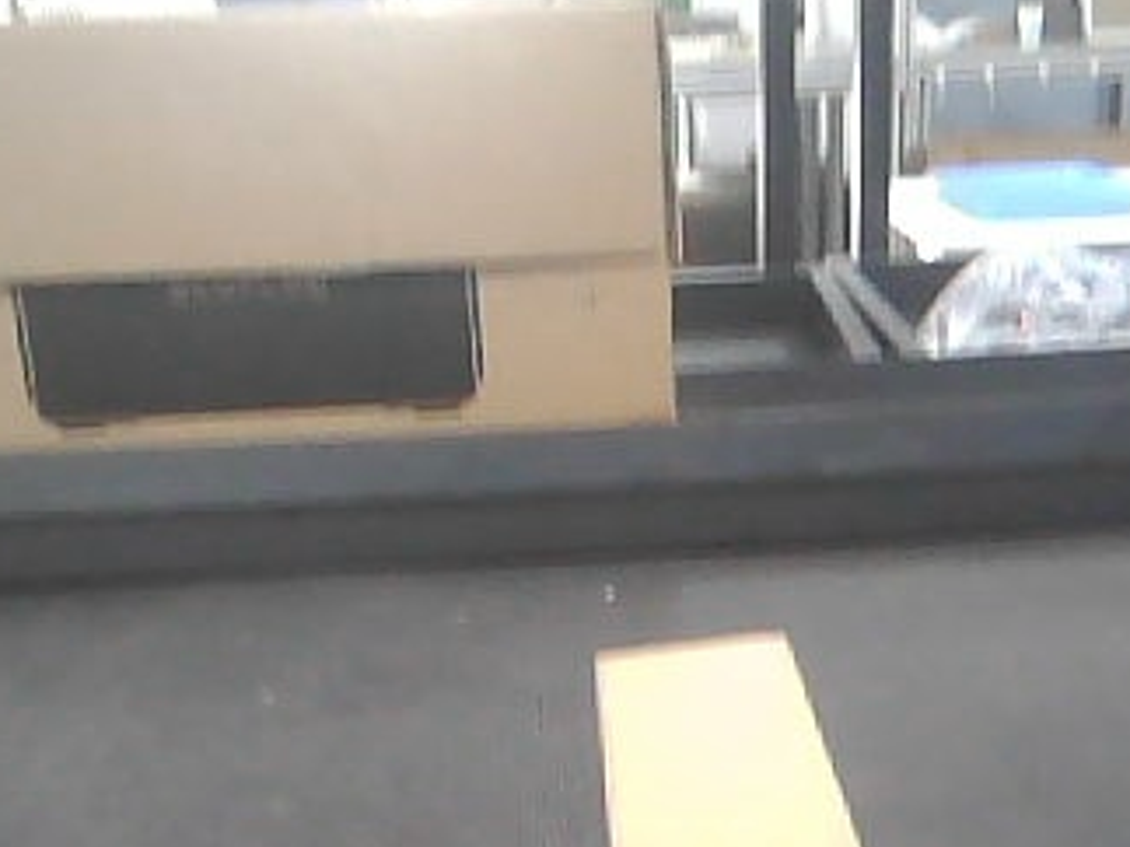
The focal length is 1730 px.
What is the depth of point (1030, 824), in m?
0.671
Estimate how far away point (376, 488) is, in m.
0.927
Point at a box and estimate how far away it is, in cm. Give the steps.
Location: (369, 218)
Edge pixels: (206, 19), (225, 439)
Apparent size = sqrt((225 - 206)^2 + (439 - 19)^2) = 420 px
True size: about 20.9 cm
Depth = focal length * true size / apparent size = 1730 * 20.9 / 420 = 86.1 cm
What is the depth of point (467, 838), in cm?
67.3
